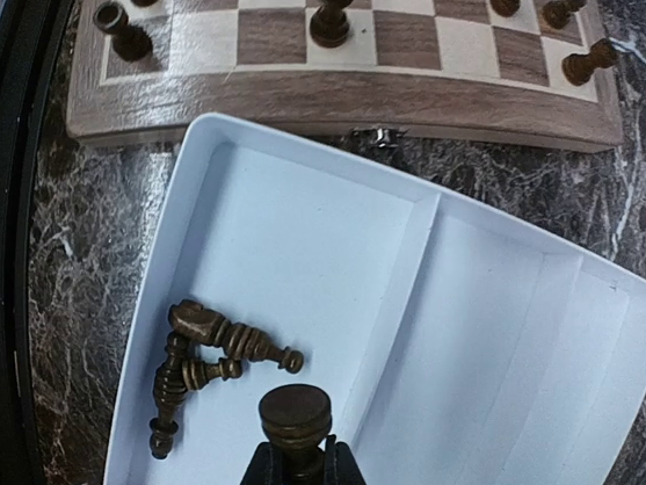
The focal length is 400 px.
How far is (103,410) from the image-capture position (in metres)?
0.176

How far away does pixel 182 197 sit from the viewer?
160 millimetres

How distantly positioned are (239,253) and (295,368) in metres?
0.058

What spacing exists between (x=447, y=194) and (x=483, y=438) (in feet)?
0.452

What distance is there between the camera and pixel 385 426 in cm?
18.5

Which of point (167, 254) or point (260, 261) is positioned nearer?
point (167, 254)

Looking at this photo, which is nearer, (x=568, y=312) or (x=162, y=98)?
(x=162, y=98)

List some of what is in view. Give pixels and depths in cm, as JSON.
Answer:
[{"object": "tray", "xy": [499, 349], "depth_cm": 19.1}]

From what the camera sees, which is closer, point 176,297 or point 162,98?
point 162,98

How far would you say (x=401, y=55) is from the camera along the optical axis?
0.163 meters

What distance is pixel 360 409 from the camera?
0.582 ft

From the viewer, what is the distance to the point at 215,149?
0.177 metres

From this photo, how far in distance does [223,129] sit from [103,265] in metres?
0.091

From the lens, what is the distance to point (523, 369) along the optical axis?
192mm

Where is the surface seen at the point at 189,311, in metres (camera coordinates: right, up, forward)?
(-0.059, -0.030, 0.166)

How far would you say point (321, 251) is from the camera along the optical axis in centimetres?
18.3

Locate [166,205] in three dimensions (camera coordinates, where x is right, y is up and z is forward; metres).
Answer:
(-0.060, 0.014, 0.144)
